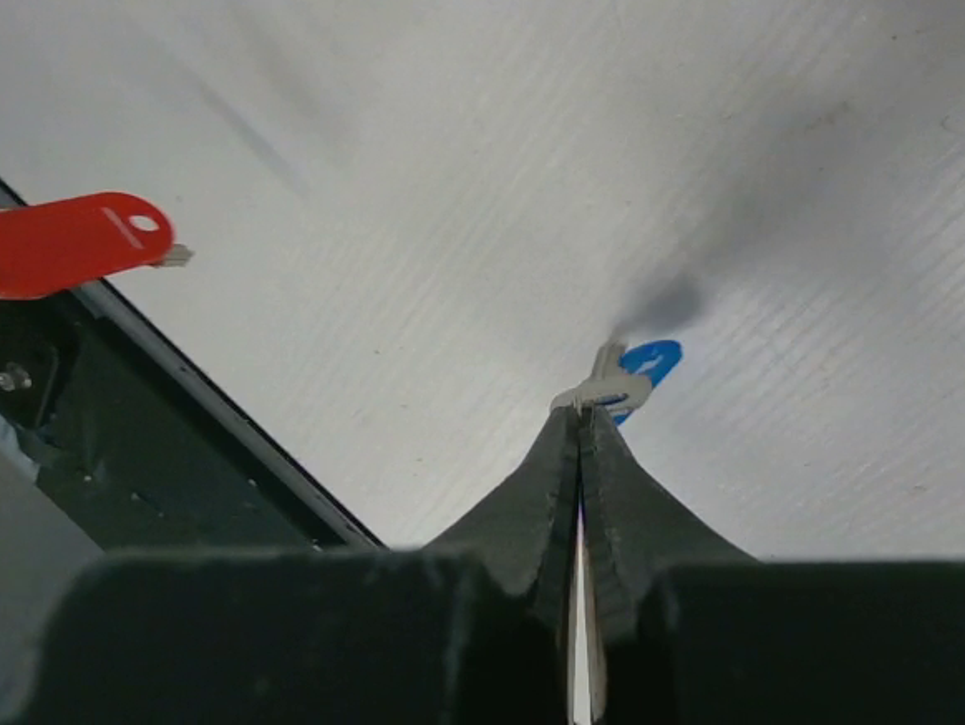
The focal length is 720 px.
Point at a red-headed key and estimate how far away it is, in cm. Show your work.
Location: (25, 253)
Opposite edges: (55, 201), (65, 288)
Span in pixels = √((65 − 55)² + (288 − 201)²) = 88 px
True span ≈ 2.3 cm
Depth = focal length × true span ÷ span in pixels = 720 × 2.3 ÷ 88 = 18.8 cm
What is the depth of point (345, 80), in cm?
21.1
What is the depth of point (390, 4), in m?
0.197
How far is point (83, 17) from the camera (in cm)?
23.8
